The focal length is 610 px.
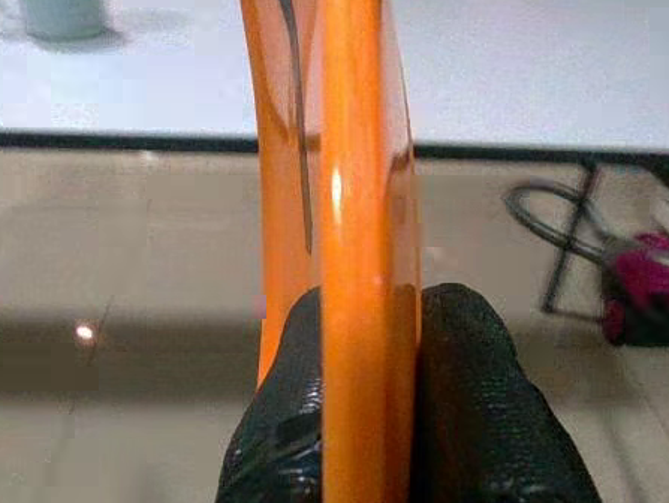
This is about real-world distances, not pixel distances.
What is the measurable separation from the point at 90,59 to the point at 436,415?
524 mm

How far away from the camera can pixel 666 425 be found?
1.043 meters

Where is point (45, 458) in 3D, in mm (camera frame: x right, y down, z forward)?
(-443, 318, 928)

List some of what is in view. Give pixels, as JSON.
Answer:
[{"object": "orange plate", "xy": [338, 183]}]

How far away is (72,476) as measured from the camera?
0.906 m

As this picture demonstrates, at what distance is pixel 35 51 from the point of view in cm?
52.1

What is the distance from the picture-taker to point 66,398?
3.335ft

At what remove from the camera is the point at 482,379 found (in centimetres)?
6.7

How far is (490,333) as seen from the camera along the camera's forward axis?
77 mm

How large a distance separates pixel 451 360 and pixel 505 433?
0.012 meters

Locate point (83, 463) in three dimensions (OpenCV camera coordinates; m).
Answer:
(-0.384, 0.324, 0.924)

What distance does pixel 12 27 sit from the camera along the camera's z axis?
57.1 centimetres

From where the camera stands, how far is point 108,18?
58.6 centimetres
